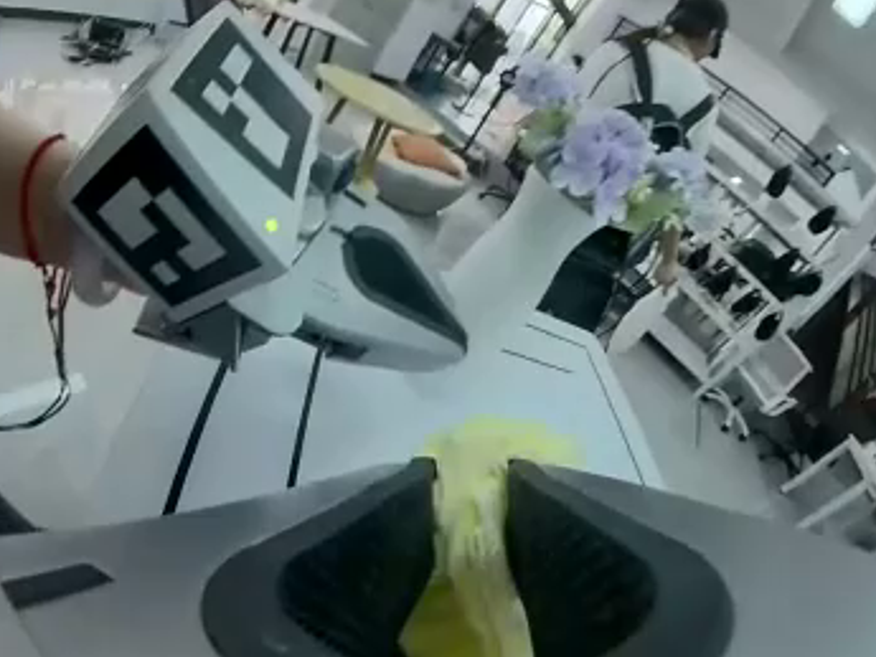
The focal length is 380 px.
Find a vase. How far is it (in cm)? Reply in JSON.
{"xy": [501, 277], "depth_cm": 33.1}
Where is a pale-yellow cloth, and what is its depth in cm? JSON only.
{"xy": [473, 457], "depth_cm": 10.6}
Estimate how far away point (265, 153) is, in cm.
11.2
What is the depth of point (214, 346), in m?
0.140
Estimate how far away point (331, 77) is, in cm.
142.2
